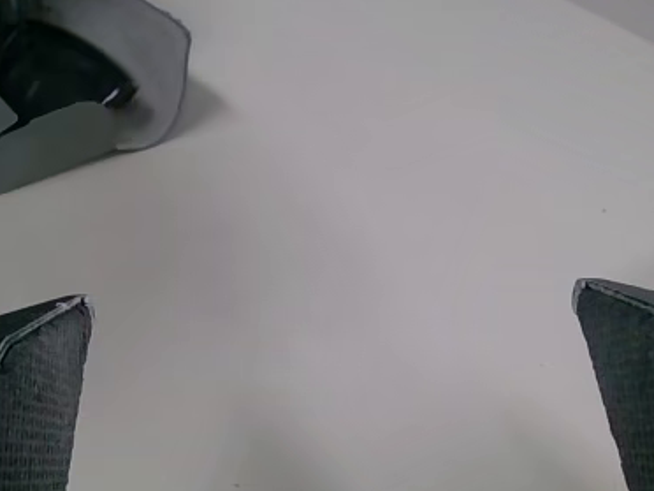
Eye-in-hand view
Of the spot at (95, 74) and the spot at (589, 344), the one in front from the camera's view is the spot at (589, 344).
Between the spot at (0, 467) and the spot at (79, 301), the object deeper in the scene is the spot at (79, 301).
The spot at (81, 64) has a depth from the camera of 29.8 centimeters.
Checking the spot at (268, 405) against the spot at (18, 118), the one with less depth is the spot at (268, 405).
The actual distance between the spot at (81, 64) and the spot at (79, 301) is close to 23.0 centimeters.
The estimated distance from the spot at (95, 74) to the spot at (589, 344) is 25.2 centimeters.
